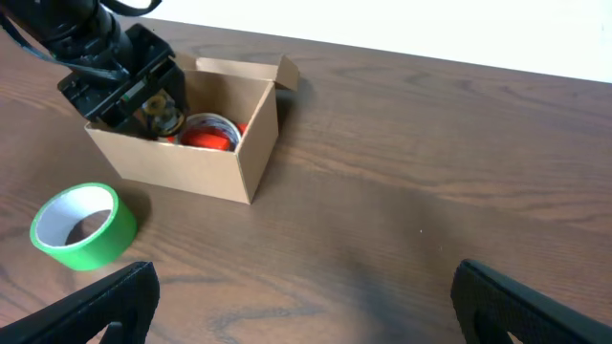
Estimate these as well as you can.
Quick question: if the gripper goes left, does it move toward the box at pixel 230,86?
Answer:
Yep
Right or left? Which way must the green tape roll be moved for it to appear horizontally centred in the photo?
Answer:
Right
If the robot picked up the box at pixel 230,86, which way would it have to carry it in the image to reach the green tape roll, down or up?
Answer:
Down
